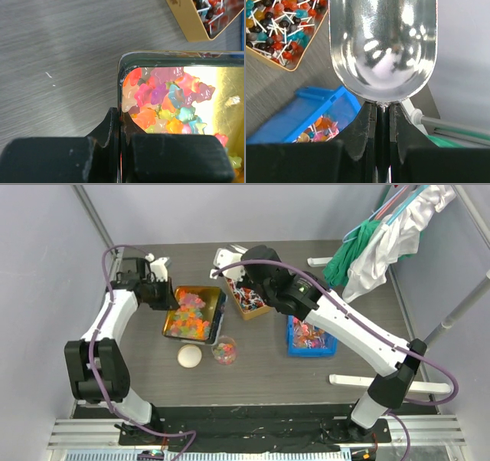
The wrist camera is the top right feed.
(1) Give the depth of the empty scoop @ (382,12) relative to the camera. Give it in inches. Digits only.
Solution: 4.5
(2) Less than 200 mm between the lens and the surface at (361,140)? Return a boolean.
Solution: true
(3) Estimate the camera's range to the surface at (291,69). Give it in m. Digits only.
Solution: 0.409
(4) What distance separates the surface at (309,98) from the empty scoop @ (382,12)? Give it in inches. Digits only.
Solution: 13.2
